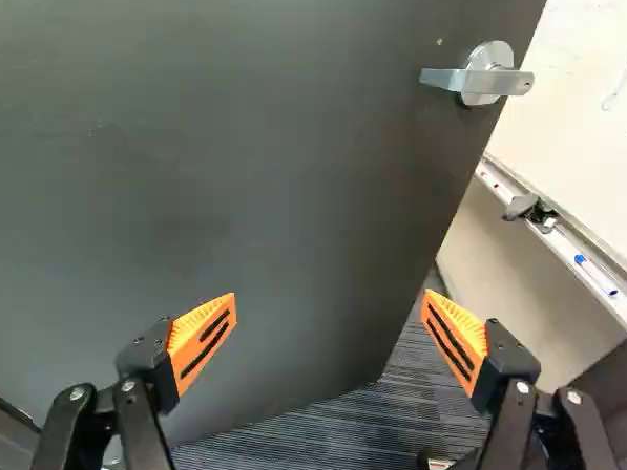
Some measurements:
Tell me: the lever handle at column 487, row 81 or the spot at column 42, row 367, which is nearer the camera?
The lever handle at column 487, row 81
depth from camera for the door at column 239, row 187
35.8 centimetres
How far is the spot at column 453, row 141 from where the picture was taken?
41.1 centimetres
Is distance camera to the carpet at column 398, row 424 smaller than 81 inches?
Yes
